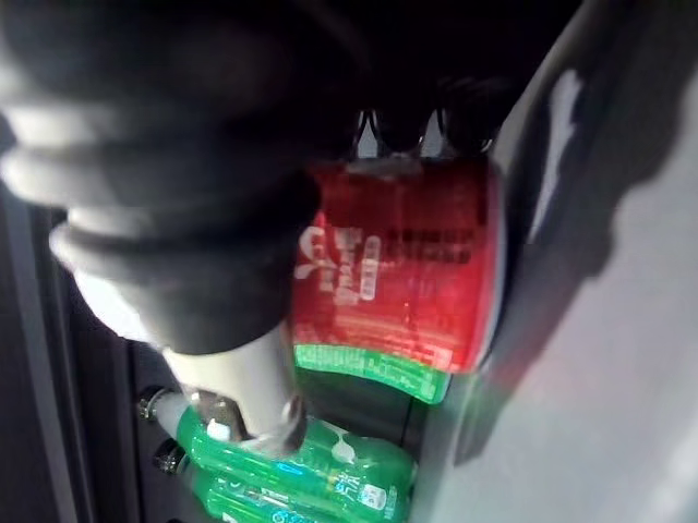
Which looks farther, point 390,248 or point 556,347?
point 390,248

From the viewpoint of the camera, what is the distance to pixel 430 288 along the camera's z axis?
0.089 metres

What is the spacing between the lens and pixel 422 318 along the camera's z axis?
9.1 cm

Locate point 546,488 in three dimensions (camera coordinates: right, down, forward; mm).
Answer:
(36, 37, 57)

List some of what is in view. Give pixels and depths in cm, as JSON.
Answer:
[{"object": "red bottle", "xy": [405, 271], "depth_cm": 8.8}]

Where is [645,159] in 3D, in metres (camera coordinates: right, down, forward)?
(0.043, -0.016, 0.047)

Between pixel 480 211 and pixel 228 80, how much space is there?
6.7 cm

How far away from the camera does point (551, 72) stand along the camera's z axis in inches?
4.14

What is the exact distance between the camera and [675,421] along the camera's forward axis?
34mm

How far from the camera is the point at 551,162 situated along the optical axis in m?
0.087

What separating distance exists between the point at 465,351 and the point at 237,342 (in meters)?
0.062

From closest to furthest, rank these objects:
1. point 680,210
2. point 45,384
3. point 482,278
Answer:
1. point 680,210
2. point 482,278
3. point 45,384

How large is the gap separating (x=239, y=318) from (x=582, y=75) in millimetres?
95

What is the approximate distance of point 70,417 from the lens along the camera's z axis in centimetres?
37.5

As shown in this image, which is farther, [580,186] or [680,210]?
[580,186]

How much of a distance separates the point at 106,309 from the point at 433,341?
8.8 centimetres

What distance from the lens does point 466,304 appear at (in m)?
0.088

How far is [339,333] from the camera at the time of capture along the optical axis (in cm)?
9.5
